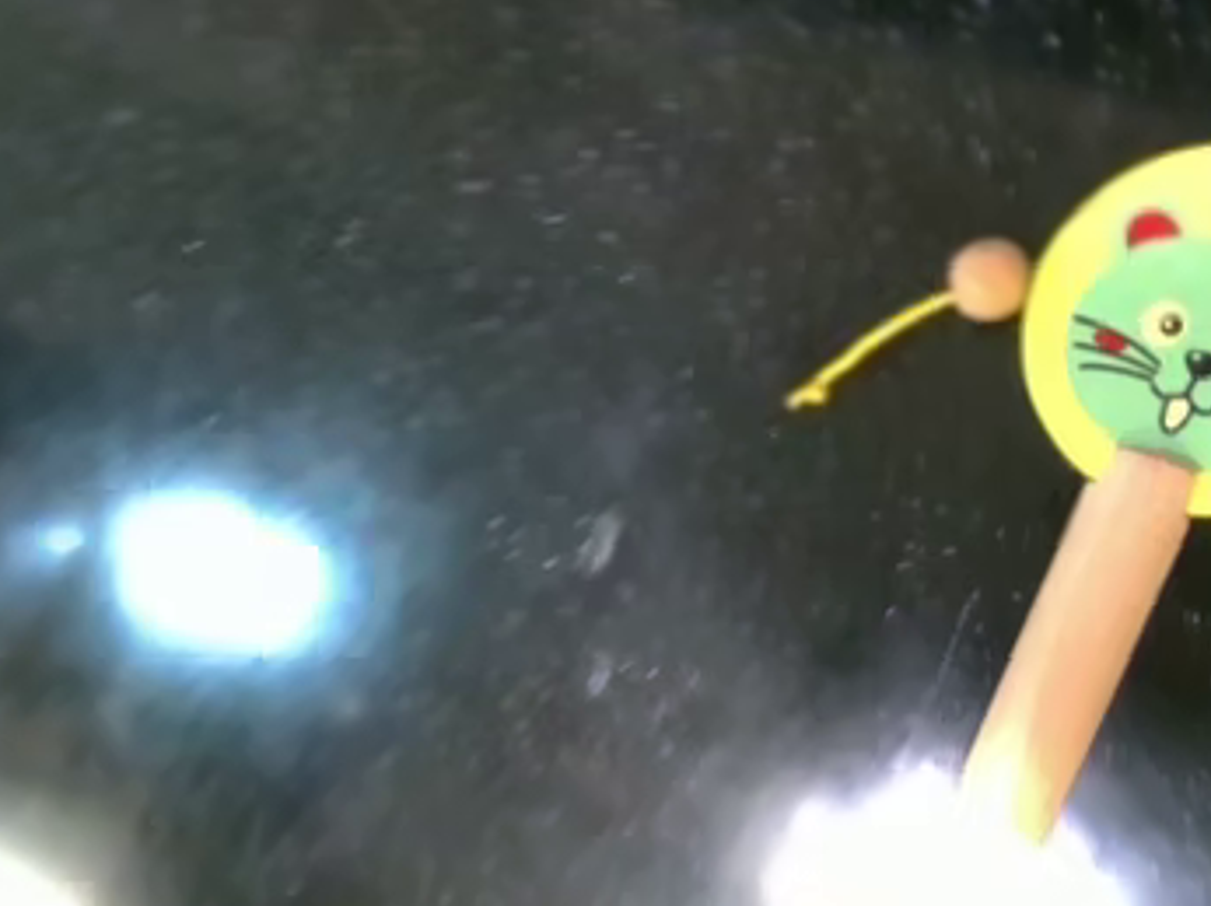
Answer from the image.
the plain wooden handle at (1097,596) longest visible dimension	5 cm
depth at the plain wooden handle at (1097,596)	16 cm
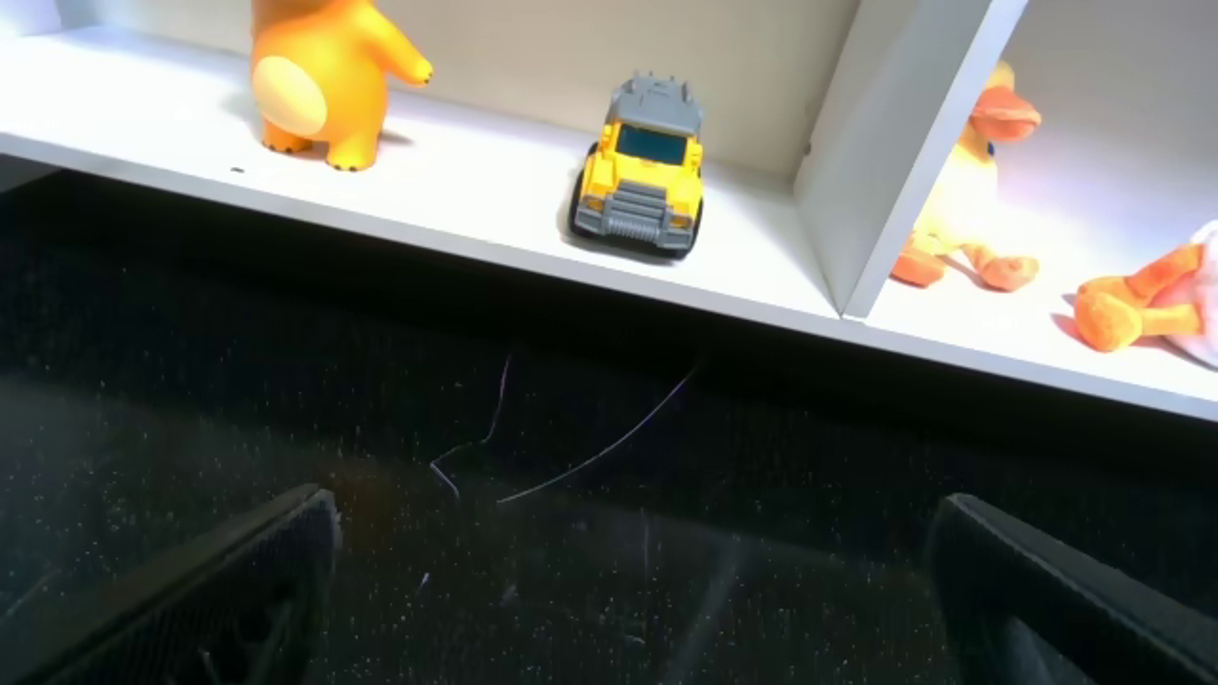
depth at the truck at (636,198)	27 cm
